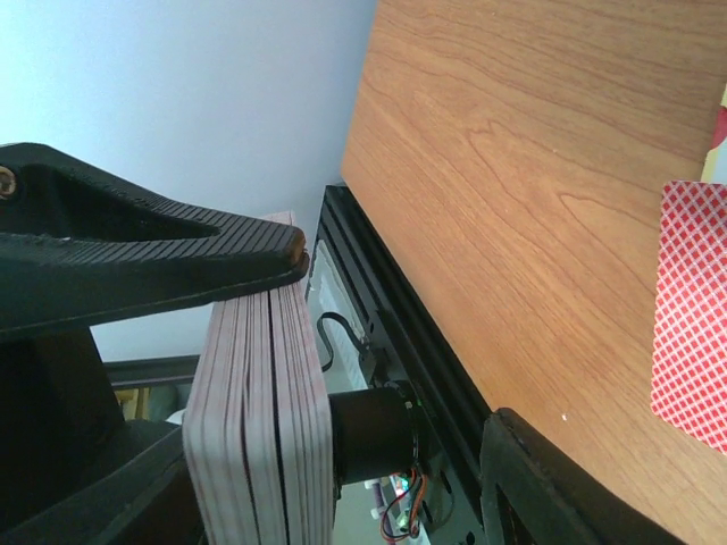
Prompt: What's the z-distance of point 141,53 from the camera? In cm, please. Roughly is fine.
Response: 40 cm

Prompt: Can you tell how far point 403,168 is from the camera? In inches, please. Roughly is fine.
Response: 14 in

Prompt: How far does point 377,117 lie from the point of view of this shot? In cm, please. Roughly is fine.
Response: 39 cm

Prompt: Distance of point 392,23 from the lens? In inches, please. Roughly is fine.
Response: 14 in

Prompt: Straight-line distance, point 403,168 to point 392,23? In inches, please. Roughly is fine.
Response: 5 in

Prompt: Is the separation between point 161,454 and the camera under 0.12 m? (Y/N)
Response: Y

